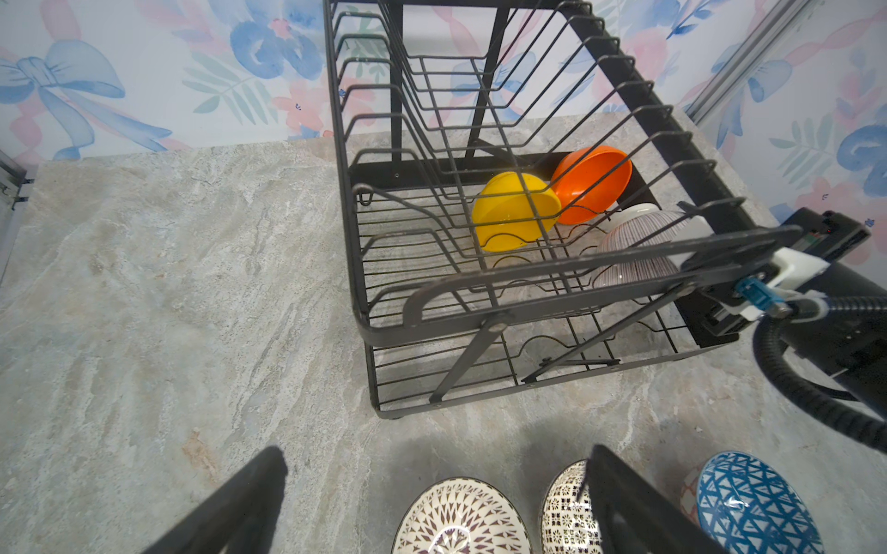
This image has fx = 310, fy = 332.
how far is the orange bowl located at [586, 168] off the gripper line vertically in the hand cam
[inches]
1.3 inches up
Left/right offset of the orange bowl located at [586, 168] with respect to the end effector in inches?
8.1 inches right
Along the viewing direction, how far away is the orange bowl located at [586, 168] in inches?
About 16.1 inches
